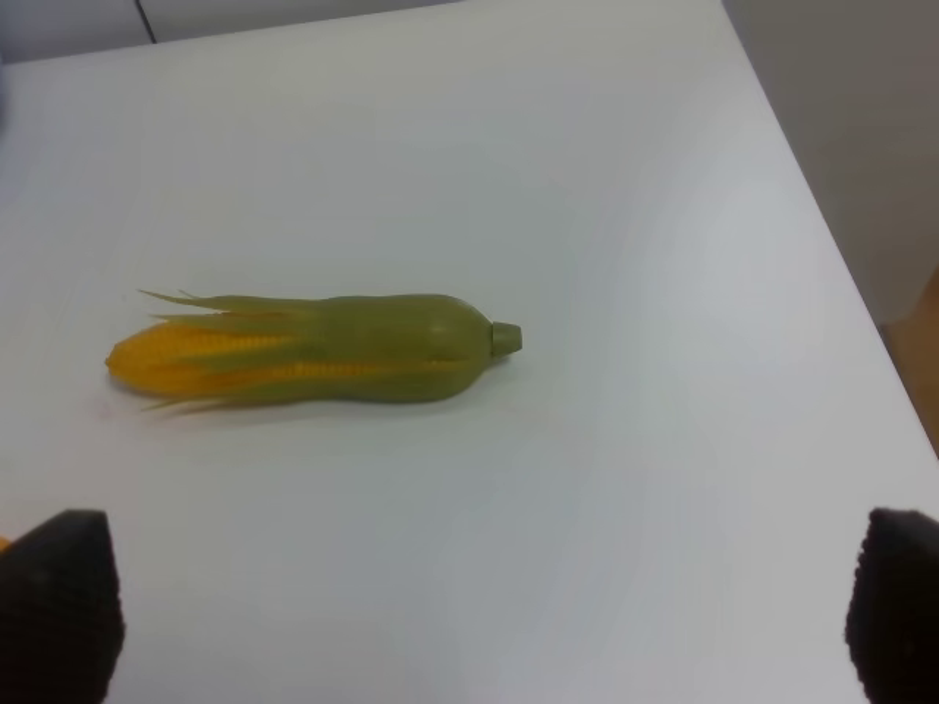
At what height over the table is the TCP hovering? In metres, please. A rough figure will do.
0.26 meters
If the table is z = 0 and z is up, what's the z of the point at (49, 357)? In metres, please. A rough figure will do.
0.00 meters
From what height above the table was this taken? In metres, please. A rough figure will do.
0.37 meters
